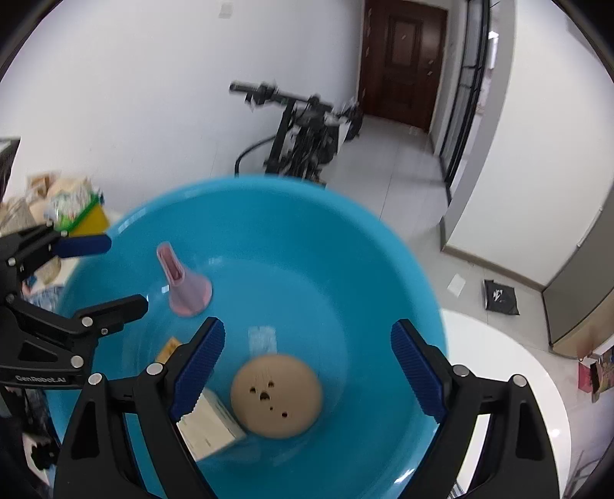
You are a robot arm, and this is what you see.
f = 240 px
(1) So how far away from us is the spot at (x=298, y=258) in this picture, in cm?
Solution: 26.3 cm
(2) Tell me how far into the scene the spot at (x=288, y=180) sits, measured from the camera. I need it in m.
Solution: 0.247 m
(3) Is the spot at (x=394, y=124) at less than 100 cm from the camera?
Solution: no
